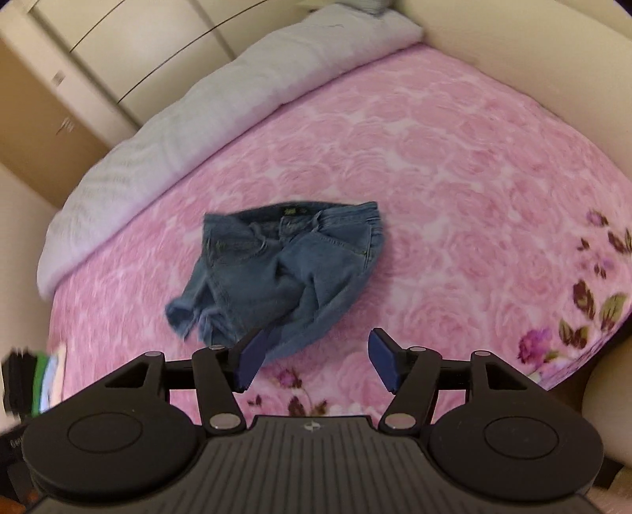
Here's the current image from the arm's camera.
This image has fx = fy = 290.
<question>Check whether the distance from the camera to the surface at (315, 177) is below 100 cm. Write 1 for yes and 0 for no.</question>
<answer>1</answer>
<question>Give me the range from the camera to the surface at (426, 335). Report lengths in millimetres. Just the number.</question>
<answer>402</answer>
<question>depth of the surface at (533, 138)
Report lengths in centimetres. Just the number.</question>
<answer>43.7</answer>
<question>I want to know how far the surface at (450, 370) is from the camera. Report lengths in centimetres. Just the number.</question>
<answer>7.7</answer>
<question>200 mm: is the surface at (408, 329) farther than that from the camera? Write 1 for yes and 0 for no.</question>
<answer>1</answer>
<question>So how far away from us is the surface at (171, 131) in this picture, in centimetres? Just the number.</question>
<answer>86.7</answer>
